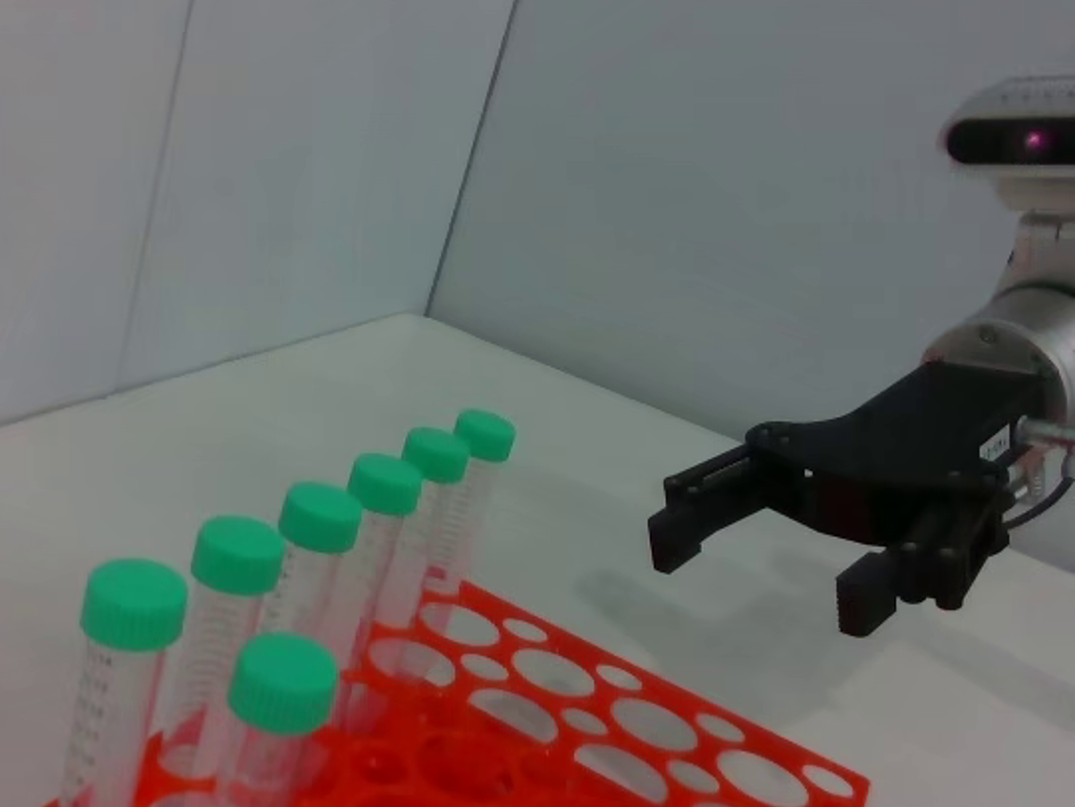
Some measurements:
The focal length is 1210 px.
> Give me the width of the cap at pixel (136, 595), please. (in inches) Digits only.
0.8
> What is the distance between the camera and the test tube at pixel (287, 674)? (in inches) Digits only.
9.2
